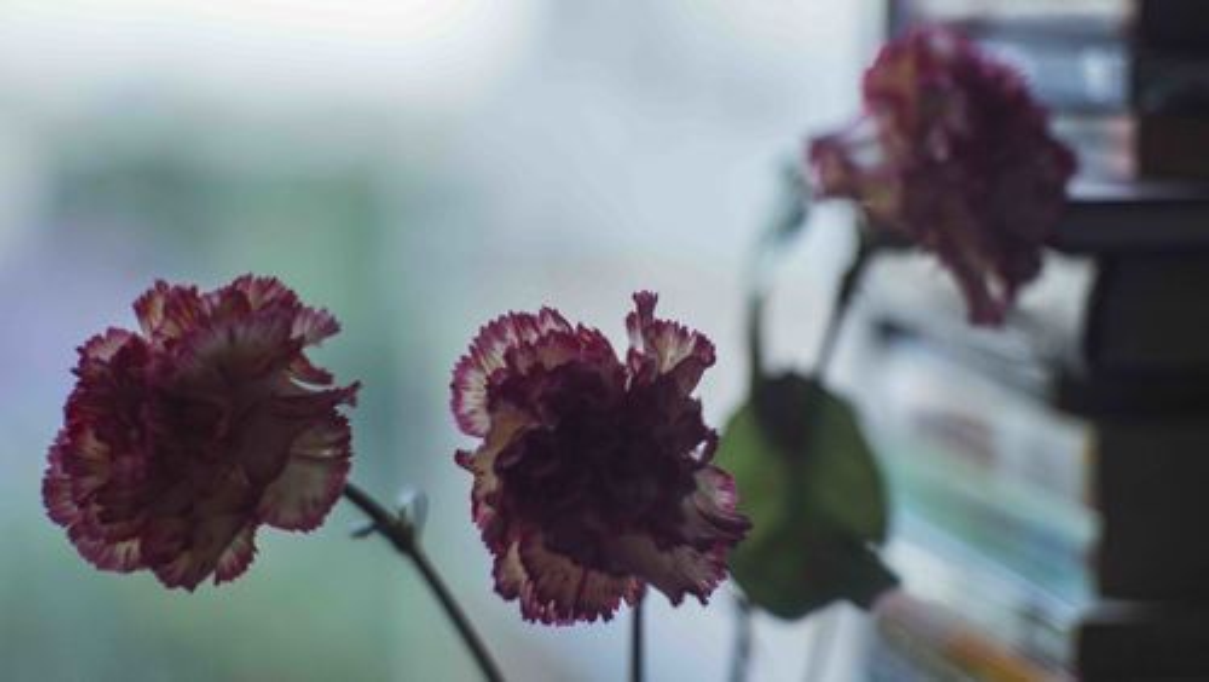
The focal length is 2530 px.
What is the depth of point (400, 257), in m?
0.673
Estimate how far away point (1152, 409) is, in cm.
57.5
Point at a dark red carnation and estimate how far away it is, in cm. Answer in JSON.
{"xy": [593, 463], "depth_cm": 42.7}
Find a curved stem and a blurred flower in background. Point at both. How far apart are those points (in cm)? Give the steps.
Curved stem: at (842, 303), depth ≈ 54.2 cm
Blurred flower in background: at (953, 163), depth ≈ 51.9 cm
Offset across the image ≈ 3.5 cm
Depth offset = 54.2 - 51.9 = 2.3 cm
Total distance = sqrt(offset across the image^2 + depth offset^2) = sqrt(3.5^2 + 2.3^2) = 4.2 cm
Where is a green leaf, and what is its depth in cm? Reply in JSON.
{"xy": [806, 499], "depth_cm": 53.1}
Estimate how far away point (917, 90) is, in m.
0.522
